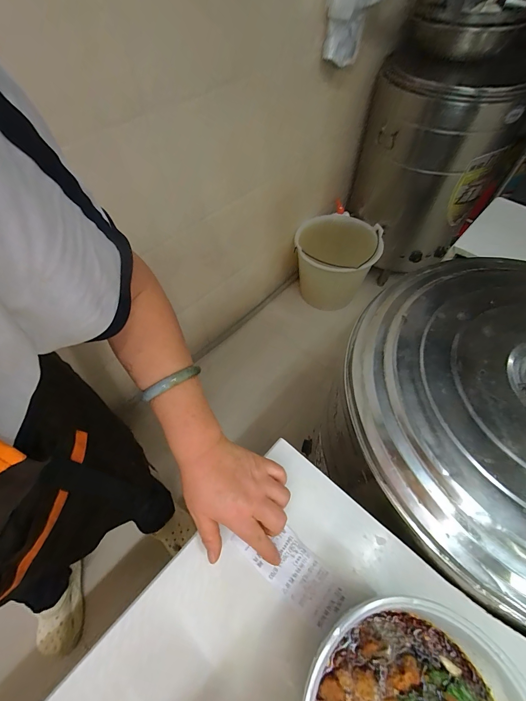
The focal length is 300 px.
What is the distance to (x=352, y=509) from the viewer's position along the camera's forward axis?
37.1cm

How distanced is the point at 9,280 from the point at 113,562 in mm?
1073

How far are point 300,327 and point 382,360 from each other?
3.339 feet

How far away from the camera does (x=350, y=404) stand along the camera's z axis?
1.377 feet

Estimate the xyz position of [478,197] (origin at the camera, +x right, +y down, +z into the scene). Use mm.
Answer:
(895, -638, 1259)

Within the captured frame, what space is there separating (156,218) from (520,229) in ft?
2.936

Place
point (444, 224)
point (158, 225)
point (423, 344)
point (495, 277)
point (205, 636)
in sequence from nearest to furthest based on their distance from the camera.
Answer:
1. point (205, 636)
2. point (423, 344)
3. point (495, 277)
4. point (158, 225)
5. point (444, 224)

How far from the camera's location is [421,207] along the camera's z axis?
1.342 meters

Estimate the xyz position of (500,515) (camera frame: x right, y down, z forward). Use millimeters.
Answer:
(246, 171, 314)

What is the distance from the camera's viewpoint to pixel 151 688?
0.966 ft

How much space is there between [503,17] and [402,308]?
47.66 inches

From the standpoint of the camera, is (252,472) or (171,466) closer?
(252,472)

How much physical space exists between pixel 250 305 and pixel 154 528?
946 millimetres

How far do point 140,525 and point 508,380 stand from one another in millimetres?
998

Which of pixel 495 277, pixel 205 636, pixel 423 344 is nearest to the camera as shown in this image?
pixel 205 636

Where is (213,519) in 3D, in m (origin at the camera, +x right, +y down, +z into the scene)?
(-0.053, 0.180, 0.322)

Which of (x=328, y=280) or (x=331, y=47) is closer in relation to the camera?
(x=331, y=47)

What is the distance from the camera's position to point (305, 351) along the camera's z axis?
134.9 centimetres

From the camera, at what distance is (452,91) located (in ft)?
3.127

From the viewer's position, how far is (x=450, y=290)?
48.1cm

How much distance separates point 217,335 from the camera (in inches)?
57.24

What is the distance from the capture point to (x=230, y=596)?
330 millimetres

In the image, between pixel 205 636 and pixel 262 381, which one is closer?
pixel 205 636
